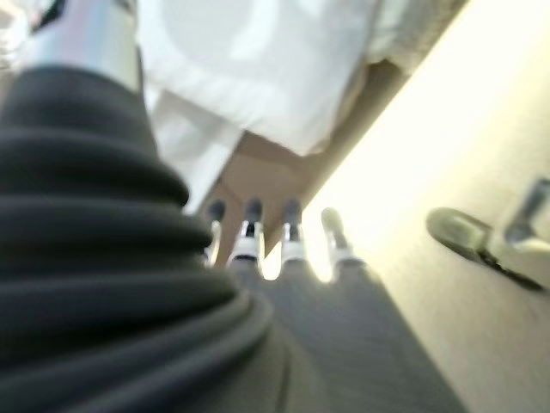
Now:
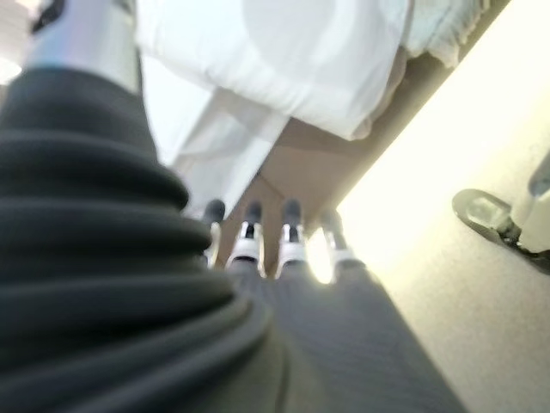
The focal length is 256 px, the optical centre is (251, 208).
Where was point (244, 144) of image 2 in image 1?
[202, 150]
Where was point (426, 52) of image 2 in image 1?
[385, 58]
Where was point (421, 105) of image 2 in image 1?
[382, 113]
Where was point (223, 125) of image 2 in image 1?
[177, 129]
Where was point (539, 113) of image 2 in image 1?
[496, 121]
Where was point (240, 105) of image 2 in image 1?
[194, 108]
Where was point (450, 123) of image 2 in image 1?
[410, 130]
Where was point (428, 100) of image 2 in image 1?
[388, 108]
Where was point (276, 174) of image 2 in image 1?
[237, 182]
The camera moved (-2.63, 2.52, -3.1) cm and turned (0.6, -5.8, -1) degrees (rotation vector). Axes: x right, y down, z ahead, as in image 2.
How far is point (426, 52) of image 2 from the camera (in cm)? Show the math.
In image 1: (385, 58)
Lens distortion: small
Without the rotation = (385, 58) rotated by (-0.6, 5.8, 1) degrees = (422, 55)
Parallax in x = 422 - 426 = -4 px, too small to triangulate
Estimated depth ≈ 35.8 cm
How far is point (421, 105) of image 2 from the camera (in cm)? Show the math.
In image 1: (382, 113)
Lens distortion: small
Without the rotation = (382, 113) rotated by (-0.6, 5.8, 1) degrees = (418, 113)
Parallax in y = 113 - 105 = 8 px, too small to triangulate
Estimated depth ≈ 41.6 cm
